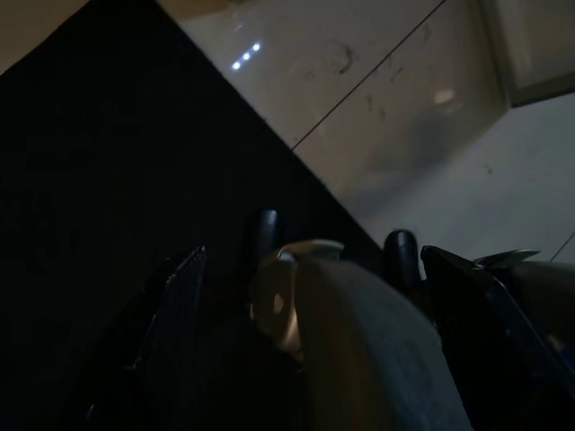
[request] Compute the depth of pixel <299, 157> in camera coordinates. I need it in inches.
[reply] 26
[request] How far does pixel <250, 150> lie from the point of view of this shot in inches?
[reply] 25
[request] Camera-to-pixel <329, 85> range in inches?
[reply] 25
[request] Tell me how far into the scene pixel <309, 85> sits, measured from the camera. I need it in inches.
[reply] 25
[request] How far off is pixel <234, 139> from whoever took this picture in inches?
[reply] 25
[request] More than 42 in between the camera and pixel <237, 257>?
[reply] No
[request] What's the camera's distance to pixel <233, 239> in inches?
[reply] 25
